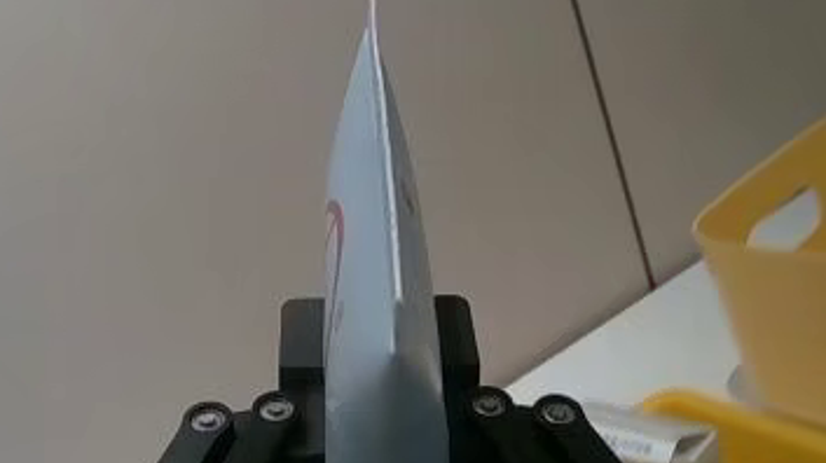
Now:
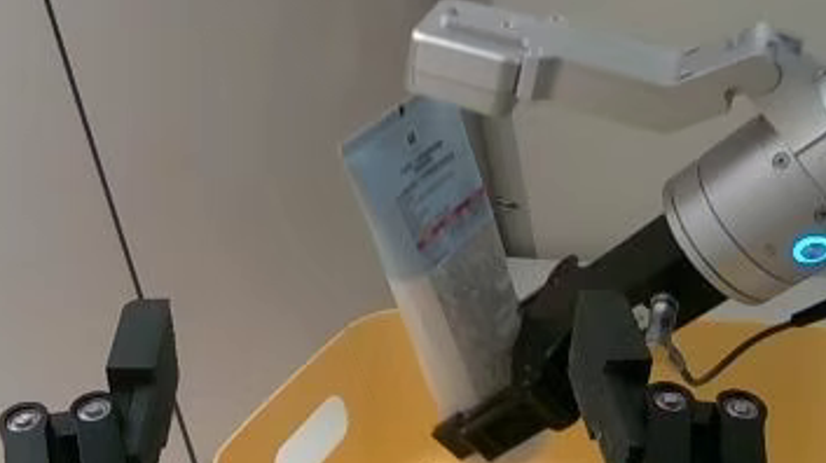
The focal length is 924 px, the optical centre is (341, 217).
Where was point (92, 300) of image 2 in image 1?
[560, 102]
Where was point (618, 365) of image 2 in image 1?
moved
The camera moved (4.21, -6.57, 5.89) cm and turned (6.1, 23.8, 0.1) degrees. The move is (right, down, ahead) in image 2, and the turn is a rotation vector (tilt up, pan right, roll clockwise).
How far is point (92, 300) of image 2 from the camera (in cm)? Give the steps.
Match in image 1: (560, 102)
Lens distortion: small
Corrected for the turn = (560, 102) rotated by (-6.1, -23.8, -0.1) degrees = (170, 203)
Parallax in y = 203 - 300 = -97 px
Pixels from centre = 203 - 217 = -14 px
Depth = (focal length · move down - pixels from centre · move ahead) / parallax = (924 · (-6.57) - (-14) · 5.89) / (-97) = (-6070.68 - (-82.46)) / (-97) = -5988.22 / (-97) = 61.7 cm
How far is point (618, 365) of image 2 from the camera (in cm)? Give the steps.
Match in image 1: it moved, so can't triangulate
Depth by eye ≈ 16.0 cm
